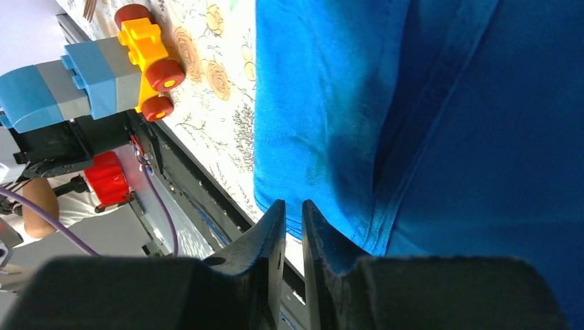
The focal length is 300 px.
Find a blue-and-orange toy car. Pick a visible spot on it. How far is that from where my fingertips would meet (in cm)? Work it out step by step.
Where the fingertips would meet: at (293, 205), depth ≈ 14.9 cm
Blue-and-orange toy car: at (114, 73), depth ≈ 21.3 cm
Ahead = object depth - fingertip depth = 21.3 - 14.9 = 6.4 cm
Right of the fingertips ≈ -13.0 cm
Down from the fingertips ≈ -8.7 cm
Distance = √(ahead² + right² + down²) = √(6.4² + (-13.0)² + (-8.7)²) = 16.9 cm
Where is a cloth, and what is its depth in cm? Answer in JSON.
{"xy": [420, 115], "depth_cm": 10.1}
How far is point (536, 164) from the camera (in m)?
0.082
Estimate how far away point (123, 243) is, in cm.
221.1
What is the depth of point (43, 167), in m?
0.360
